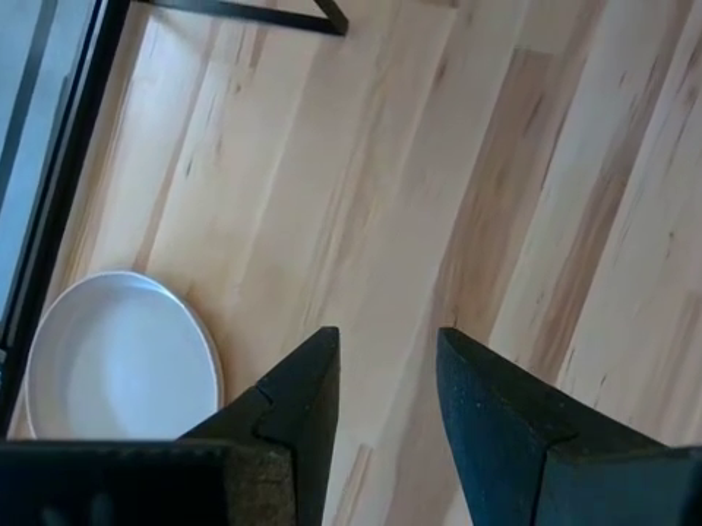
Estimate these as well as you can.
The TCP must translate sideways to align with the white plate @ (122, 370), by 8 inches to the left.
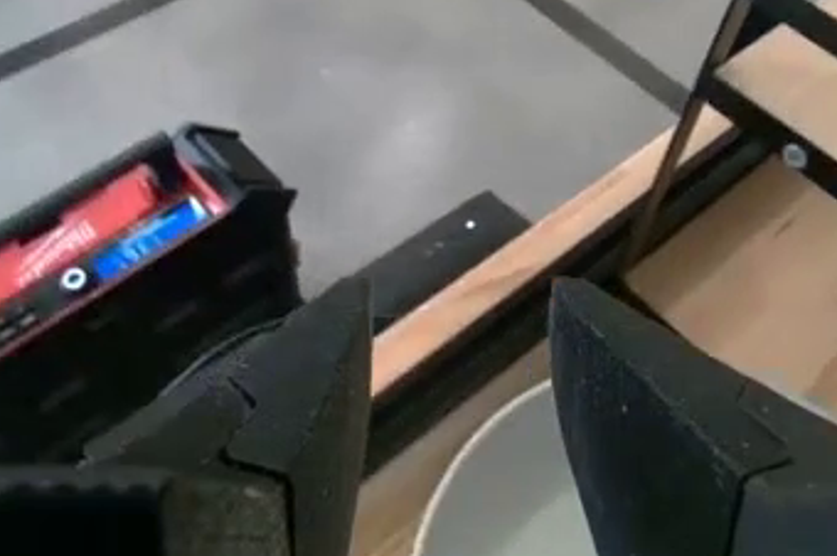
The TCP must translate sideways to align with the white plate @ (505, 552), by 1 inch to the right.
